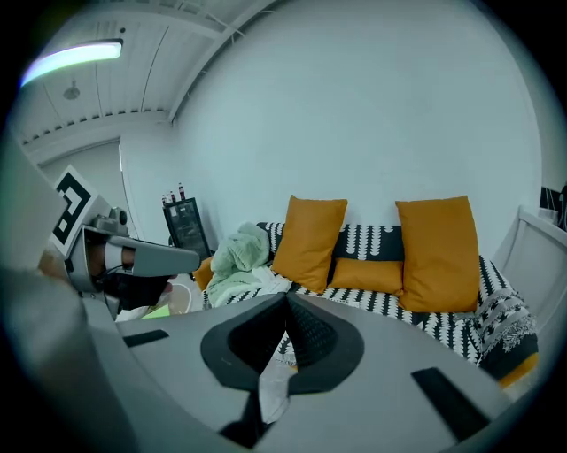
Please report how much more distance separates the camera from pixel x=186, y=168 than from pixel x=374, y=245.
Around 131 cm deeper.
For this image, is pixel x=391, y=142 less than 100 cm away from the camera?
Yes
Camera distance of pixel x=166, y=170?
About 193 cm.
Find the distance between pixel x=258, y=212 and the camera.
About 121 cm.
